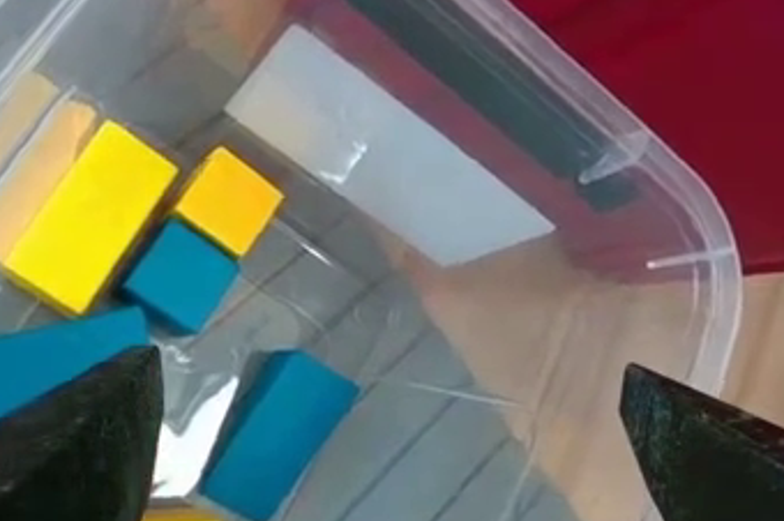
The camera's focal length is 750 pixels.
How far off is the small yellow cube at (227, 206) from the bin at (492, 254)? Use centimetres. Somewhere around 10.2 cm.
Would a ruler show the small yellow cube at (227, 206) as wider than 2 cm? Yes
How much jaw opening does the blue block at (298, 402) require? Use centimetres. Around 3.7 cm across.
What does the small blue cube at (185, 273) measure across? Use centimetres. Probably around 3.3 cm.
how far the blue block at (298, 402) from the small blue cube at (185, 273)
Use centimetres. Roughly 7.1 cm in a straight line.
